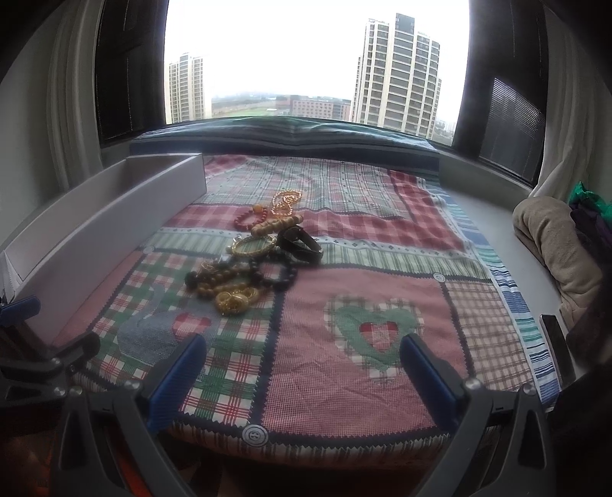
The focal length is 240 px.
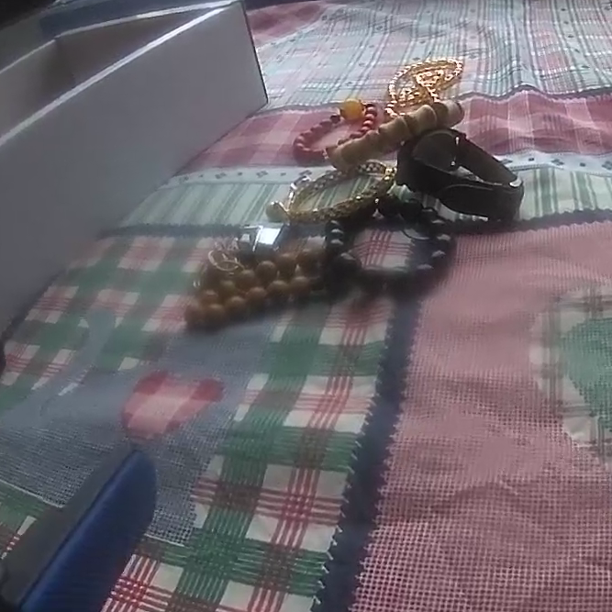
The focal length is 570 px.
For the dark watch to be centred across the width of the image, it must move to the left.
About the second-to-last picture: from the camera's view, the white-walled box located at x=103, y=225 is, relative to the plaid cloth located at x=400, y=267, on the left.
